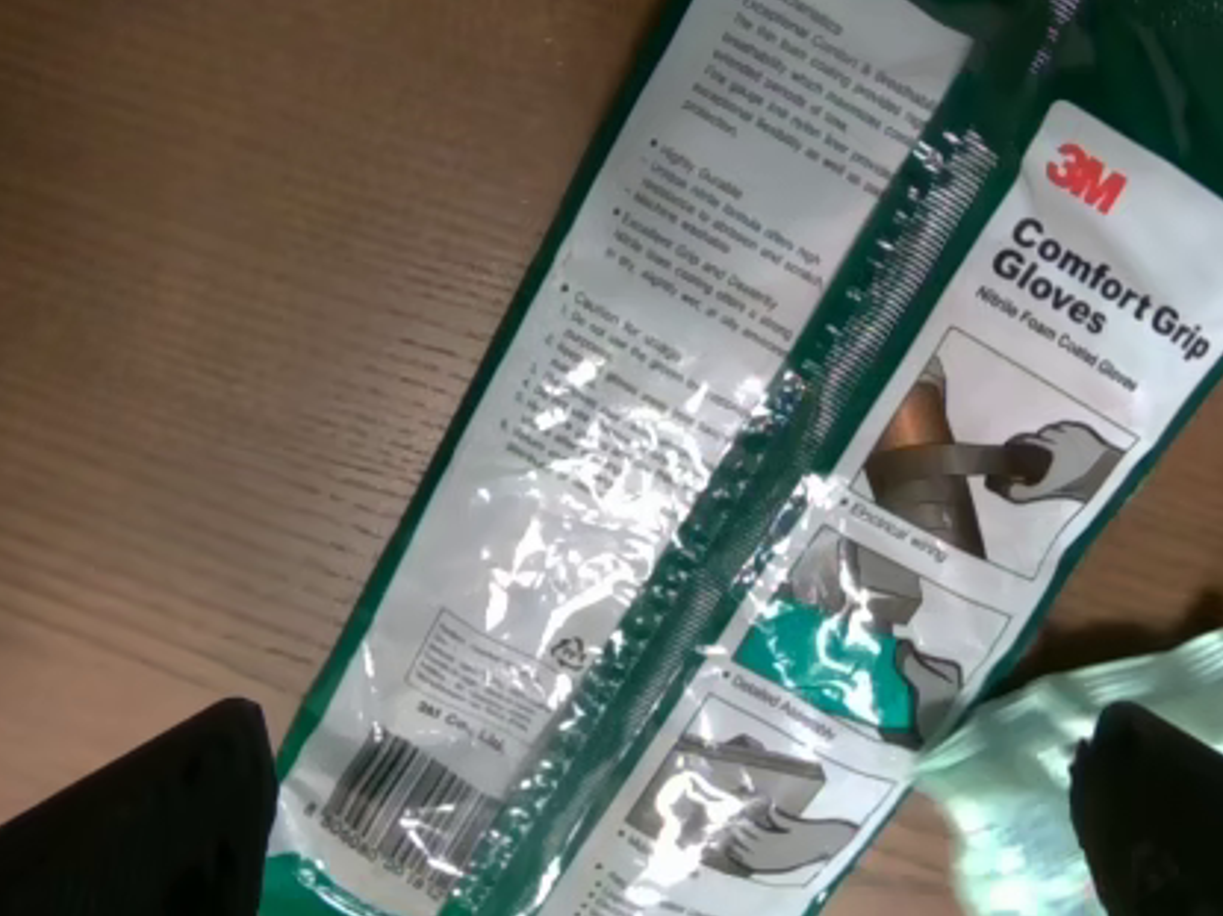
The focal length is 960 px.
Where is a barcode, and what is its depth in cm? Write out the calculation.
Location: (408, 814)
Opposite edges: (343, 771), (470, 852)
Apparent size = √((470 - 343)² + (852 - 771)²) = 151 px
Physical size ≈ 3.8 cm
Depth = focal length · physical size / apparent size = 960 · 3.8 / 151 = 24.2 cm
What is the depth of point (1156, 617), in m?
0.221
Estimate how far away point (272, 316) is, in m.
0.210
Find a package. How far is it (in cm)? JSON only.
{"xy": [1018, 119], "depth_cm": 17.9}
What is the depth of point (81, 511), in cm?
22.5
